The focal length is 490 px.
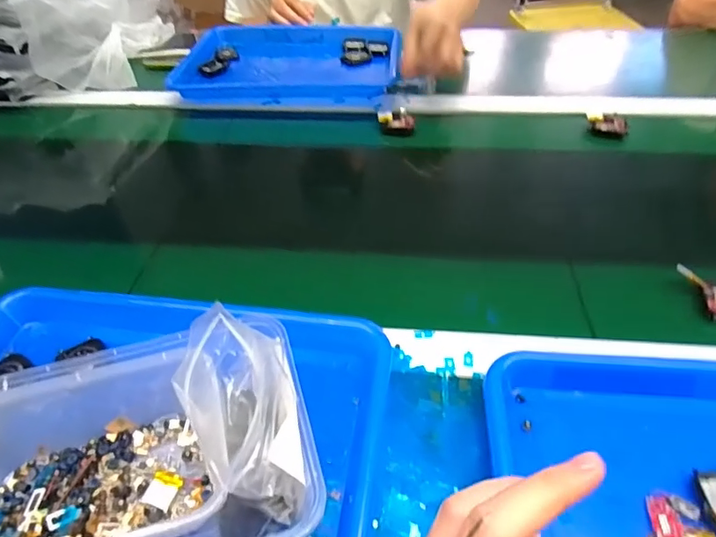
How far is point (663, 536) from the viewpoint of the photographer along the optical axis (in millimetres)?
282

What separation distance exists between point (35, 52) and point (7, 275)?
0.527 meters

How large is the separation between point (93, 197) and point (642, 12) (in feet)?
7.922

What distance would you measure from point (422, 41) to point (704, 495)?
1.835 feet

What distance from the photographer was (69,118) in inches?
30.32

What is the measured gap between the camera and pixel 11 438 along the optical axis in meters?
0.334

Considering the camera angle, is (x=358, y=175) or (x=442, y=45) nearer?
(x=442, y=45)

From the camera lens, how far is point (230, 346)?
313 millimetres

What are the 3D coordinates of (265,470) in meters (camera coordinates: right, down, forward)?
(-0.049, 0.106, 0.260)

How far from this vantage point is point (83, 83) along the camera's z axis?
2.404 feet

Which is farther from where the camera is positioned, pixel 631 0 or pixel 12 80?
pixel 631 0

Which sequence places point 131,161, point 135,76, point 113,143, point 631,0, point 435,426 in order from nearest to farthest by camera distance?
point 435,426 → point 135,76 → point 113,143 → point 131,161 → point 631,0

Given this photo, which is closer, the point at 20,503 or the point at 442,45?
the point at 20,503

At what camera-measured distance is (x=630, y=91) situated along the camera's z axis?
2.375 metres

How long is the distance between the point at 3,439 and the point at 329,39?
71.3 cm

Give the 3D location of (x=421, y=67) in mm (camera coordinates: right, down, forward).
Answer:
(83, -260, 640)

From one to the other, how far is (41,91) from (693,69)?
113.9 cm

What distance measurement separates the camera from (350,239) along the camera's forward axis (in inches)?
49.79

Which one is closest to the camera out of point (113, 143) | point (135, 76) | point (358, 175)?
point (135, 76)

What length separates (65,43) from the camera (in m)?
0.738

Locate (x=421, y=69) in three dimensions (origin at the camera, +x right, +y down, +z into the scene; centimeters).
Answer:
(8.3, -25.8, 64.1)

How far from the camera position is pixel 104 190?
2.925ft

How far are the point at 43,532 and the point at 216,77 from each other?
2.062 ft
